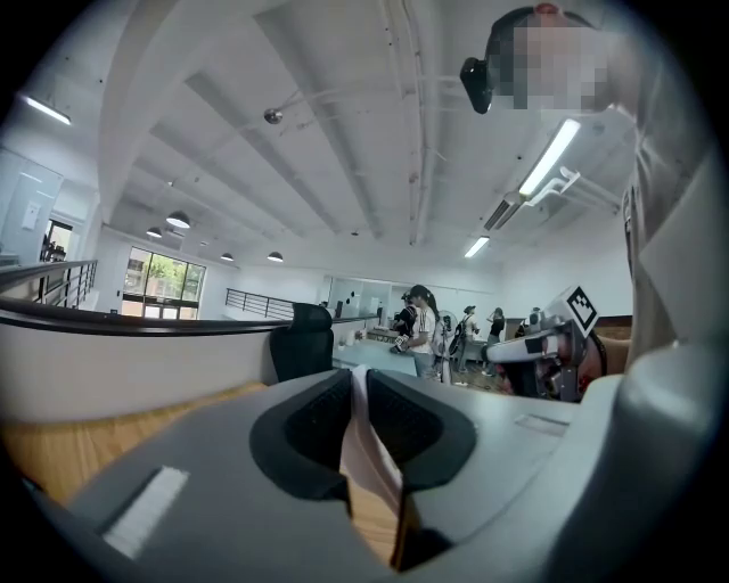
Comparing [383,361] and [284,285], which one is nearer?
[383,361]

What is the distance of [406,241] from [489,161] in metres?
3.69

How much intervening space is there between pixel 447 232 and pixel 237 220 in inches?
255.59

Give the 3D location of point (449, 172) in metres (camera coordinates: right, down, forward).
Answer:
(1.492, -1.958, 2.386)

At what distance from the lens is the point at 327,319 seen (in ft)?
3.77

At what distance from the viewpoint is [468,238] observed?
4258 millimetres

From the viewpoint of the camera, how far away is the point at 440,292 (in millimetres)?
5050

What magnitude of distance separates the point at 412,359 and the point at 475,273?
4538mm

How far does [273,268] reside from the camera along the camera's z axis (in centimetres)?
636.1

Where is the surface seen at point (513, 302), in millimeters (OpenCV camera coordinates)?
(4153, 382, 3779)

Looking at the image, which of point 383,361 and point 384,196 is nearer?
point 383,361

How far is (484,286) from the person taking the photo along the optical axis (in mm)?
4644

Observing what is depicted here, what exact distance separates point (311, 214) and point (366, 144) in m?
3.16

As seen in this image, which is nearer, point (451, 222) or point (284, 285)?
point (451, 222)

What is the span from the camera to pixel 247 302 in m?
6.21

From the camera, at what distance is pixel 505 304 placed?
416.4cm

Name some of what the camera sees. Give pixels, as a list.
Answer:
- calculator (362, 445)

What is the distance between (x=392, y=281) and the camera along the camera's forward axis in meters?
5.48
